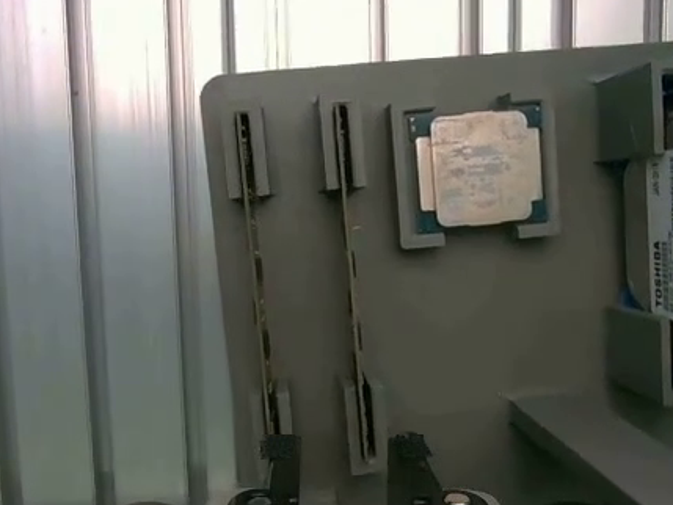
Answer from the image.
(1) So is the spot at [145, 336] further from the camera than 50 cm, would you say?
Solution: nope
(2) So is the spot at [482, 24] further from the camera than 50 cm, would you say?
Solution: nope
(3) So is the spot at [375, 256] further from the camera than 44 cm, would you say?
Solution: nope
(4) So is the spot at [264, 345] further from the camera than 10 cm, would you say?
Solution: yep
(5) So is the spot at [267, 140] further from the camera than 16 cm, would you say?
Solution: yep
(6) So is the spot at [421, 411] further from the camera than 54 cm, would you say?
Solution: nope
